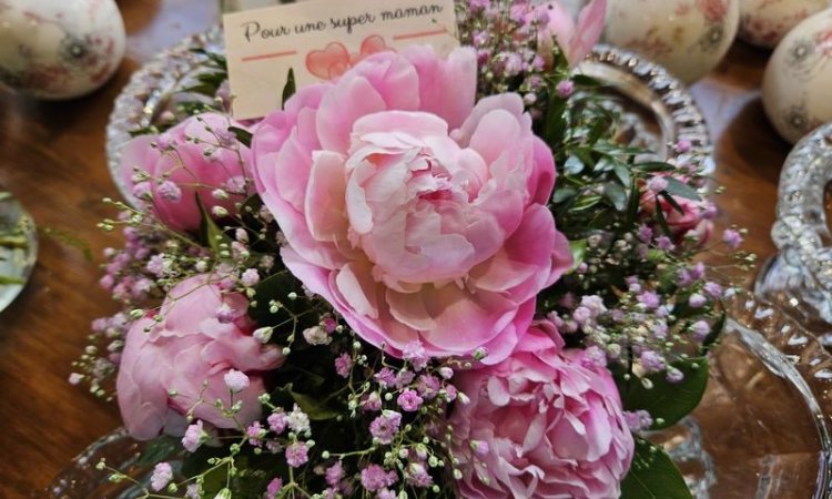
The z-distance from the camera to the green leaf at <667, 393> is 16.6 in.
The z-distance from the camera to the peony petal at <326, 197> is 14.8 in.
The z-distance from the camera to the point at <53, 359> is 20.0 in.
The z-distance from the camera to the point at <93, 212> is 22.2 in.
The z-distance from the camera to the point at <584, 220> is 16.8 in.
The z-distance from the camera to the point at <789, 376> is 18.1 in.
